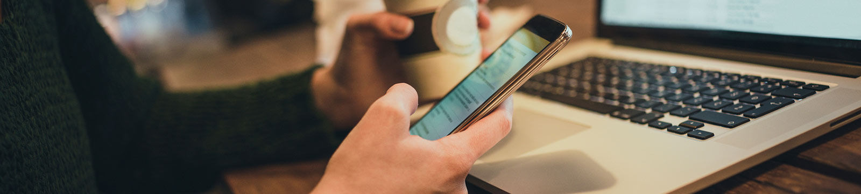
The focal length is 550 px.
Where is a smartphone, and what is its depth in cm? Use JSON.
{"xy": [494, 78], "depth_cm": 30.6}
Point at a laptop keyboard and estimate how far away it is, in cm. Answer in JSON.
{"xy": [667, 94], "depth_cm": 37.9}
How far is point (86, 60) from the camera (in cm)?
43.6
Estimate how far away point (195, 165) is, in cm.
46.7
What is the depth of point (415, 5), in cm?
37.9
